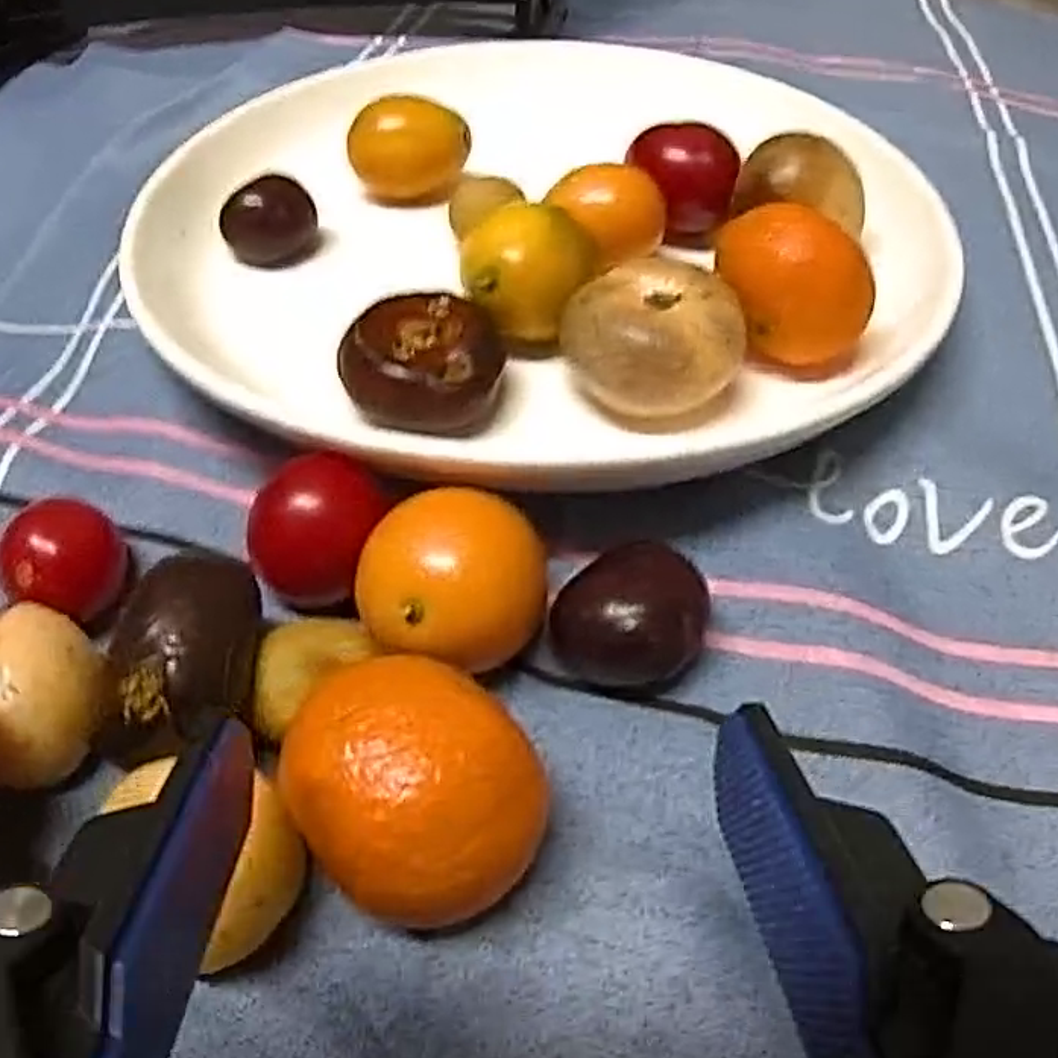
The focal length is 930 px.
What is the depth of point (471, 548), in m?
0.169
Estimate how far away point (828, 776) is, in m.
0.163
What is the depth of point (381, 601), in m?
0.168
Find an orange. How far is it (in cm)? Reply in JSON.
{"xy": [418, 790], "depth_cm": 13.1}
